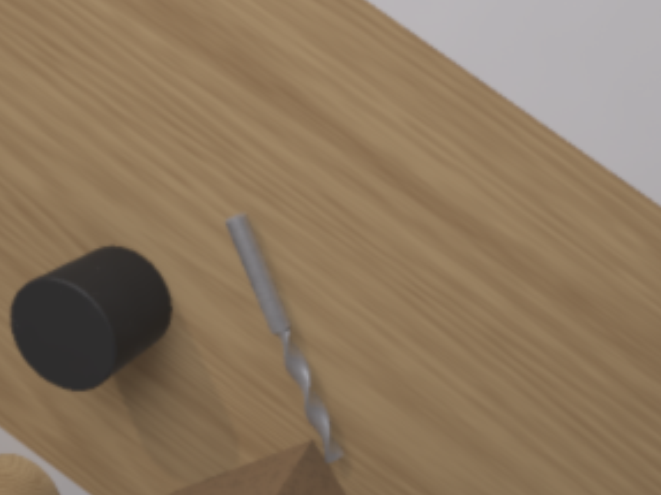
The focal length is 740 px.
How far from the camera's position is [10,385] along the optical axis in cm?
31.2

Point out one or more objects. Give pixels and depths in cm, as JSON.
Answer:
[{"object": "cylinder", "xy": [90, 316], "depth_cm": 23.8}]

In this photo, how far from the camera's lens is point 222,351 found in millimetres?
272

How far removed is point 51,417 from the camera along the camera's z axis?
12.20 inches

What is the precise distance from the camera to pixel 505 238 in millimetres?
227

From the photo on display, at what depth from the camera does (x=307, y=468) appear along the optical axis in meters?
0.259

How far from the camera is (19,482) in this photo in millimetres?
311
